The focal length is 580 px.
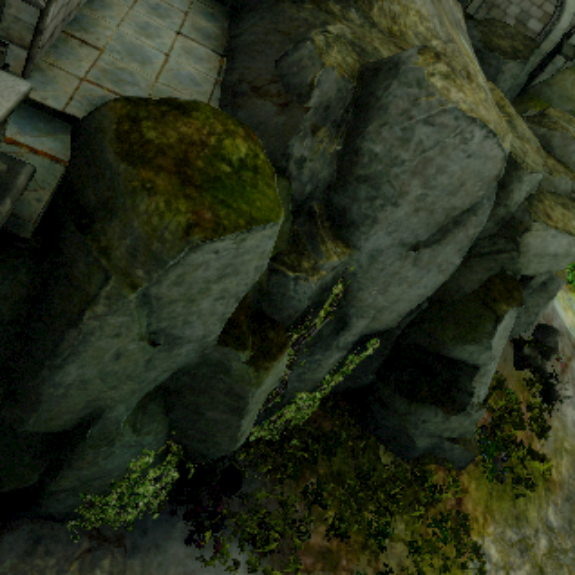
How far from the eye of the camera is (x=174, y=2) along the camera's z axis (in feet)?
32.1

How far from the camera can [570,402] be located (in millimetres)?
18910

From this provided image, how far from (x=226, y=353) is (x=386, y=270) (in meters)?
3.26

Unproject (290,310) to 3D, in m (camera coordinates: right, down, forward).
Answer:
(0.08, 0.30, 9.17)

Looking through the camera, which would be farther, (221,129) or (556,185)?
(556,185)

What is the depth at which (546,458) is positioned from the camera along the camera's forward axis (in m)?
15.6

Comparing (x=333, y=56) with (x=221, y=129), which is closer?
(x=221, y=129)

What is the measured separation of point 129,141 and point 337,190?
3775 mm

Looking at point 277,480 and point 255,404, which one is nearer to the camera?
point 255,404

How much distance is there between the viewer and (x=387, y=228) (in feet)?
30.3

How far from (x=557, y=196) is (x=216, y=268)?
28.3ft

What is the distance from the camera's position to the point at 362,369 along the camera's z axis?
1307 centimetres

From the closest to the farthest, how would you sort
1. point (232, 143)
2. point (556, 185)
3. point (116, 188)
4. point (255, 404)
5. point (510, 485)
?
point (116, 188)
point (232, 143)
point (255, 404)
point (556, 185)
point (510, 485)

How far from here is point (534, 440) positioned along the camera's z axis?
664 inches

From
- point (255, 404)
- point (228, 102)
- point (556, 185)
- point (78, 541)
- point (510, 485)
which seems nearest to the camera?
point (228, 102)

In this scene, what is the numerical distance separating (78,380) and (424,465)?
31.5 ft

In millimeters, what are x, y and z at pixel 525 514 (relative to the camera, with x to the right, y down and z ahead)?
(6361, 5904, 15723)

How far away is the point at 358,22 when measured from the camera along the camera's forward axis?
11414 mm

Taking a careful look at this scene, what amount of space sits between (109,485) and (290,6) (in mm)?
8912

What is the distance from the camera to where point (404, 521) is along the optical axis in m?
13.3

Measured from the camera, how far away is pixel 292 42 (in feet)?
31.9

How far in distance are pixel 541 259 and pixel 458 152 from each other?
3926 mm

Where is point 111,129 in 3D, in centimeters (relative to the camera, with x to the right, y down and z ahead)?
(-194, -180, 646)
